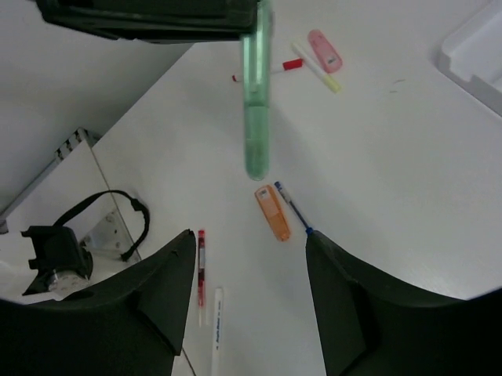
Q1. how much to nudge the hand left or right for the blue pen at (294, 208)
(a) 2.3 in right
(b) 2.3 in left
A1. (a) 2.3 in right

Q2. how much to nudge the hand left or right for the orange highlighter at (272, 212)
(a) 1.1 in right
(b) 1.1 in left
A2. (a) 1.1 in right

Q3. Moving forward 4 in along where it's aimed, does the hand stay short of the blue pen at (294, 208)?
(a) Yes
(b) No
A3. (a) Yes

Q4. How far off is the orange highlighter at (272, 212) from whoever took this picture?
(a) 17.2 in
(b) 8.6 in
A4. (a) 17.2 in

